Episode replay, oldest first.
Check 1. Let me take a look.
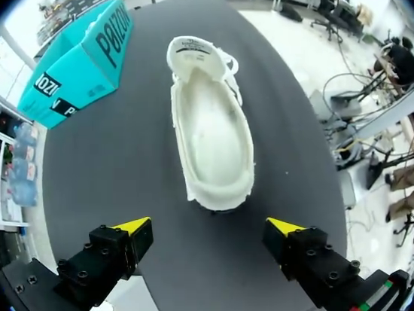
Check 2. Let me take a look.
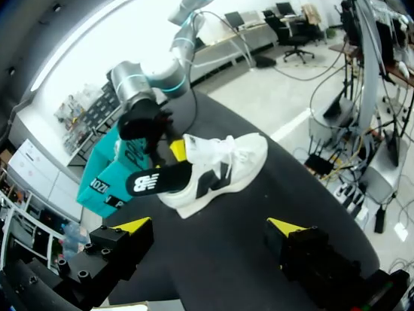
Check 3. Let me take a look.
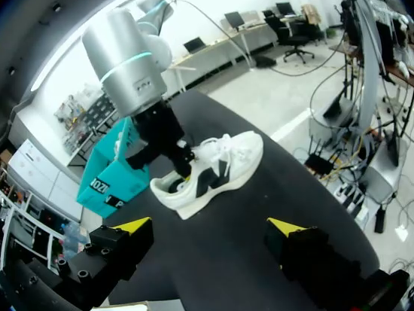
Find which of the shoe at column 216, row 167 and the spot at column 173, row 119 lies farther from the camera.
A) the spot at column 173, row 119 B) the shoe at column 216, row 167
B
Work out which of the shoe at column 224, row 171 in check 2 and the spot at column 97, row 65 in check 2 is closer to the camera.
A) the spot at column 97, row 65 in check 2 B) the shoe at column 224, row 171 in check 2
B
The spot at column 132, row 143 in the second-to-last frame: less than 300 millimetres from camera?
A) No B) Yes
A
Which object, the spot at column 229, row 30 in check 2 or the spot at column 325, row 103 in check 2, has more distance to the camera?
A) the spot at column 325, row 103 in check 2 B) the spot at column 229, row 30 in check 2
B
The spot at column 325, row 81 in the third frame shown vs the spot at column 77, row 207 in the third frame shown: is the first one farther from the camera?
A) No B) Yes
A
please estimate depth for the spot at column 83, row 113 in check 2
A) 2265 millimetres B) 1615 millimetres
A
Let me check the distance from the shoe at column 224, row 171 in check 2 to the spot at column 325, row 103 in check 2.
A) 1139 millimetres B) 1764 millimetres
B
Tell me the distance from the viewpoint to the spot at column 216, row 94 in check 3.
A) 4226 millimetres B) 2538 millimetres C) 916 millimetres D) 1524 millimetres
B
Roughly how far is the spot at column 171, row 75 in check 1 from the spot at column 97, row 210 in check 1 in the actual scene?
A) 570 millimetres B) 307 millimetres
B
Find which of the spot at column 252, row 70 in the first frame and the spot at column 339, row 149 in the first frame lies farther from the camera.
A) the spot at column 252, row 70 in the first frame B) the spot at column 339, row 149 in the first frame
B
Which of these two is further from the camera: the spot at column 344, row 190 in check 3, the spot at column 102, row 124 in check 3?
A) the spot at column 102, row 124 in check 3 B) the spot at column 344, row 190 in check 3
A
